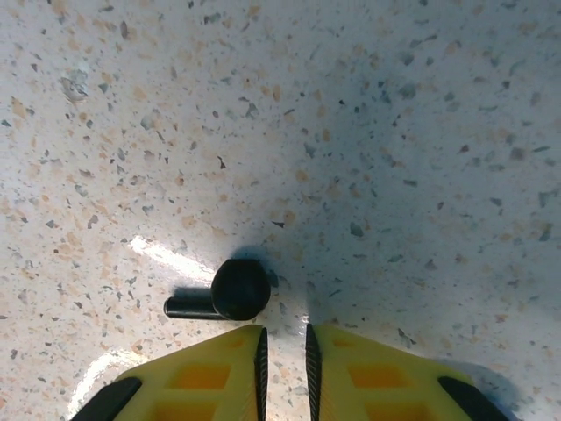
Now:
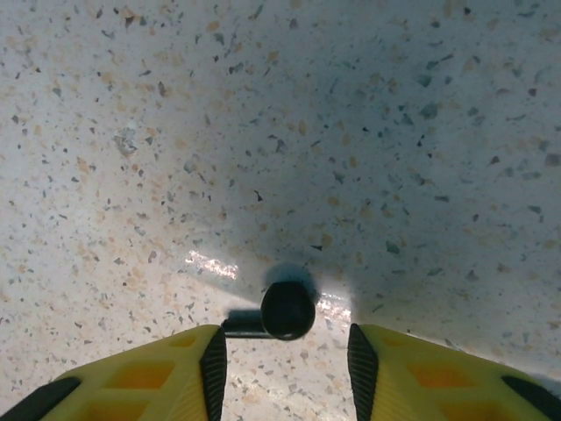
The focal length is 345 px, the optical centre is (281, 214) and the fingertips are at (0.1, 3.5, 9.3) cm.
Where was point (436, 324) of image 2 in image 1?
[392, 313]
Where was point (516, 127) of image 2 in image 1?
[488, 118]
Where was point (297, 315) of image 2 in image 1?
[251, 296]
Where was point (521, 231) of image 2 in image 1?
[481, 223]
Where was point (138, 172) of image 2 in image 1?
[87, 122]
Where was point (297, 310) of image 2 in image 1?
[251, 291]
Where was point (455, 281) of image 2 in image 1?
[414, 269]
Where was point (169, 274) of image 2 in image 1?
[111, 242]
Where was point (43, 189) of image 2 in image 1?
out of view
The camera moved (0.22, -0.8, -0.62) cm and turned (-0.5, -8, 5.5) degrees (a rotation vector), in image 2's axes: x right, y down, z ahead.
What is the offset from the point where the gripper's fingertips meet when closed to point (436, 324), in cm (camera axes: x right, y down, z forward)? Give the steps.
Same point in image 1: (392, 313)
Lens distortion: small
With the camera's turn undone = (392, 313) rotated by (0.5, 8, -5.5) degrees = (457, 301)
Shift in y = 301 - 324 = -23 px
Pixels from centre = 301 - 214 = 87 px
Depth = (focal length * move down - pixels from centre * move ahead) / shift = (345 * (-0.8) - 87 * (-0.62)) / (-23) = (-276 - (-53.94)) / (-23) = -222.06 / (-23) = 9.7 cm
Right of the camera = (x - centre x) * depth / focal length = (436 - 281) * 9.7 / 345 = 4.4 cm
Down from the camera = (y - centre y) * depth / focal length = (324 - 214) * 9.7 / 345 = 3.1 cm
From the fingertips = (right, down, depth) - fingertips = (4.4, 3.1, 9.7) - (0.1, 3.5, 9.3) = (4.3, -0.4, 0.4) cm
Is that point where the fingertips would close? maybe
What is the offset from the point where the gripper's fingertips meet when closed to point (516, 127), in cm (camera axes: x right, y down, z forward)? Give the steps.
Same point in image 1: (488, 118)
Lens distortion: small
With the camera's turn undone = (488, 118) rotated by (0.5, 8, -5.5) degrees = (549, 81)
Shift in y = 81 - 127 = -46 px
Pixels from centre = 81 - 214 = -133 px
Depth = (focal length * move down - pixels from centre * move ahead) / shift = (345 * (-0.8) - (-133) * (-0.62)) / (-46) = (-276 - 82.46) / (-46) = -358.46 / (-46) = 7.8 cm
Right of the camera = (x - centre x) * depth / focal length = (516 - 281) * 7.8 / 345 = 5.3 cm
Down from the camera = (y - centre y) * depth / focal length = (127 - 214) * 7.8 / 345 = -2.0 cm
From the fingertips = (right, down, depth) - fingertips = (5.3, -2.0, 7.8) - (0.1, 3.5, 9.3) = (5.2, -5.5, -1.5) cm
Is that point where the fingertips would close? no
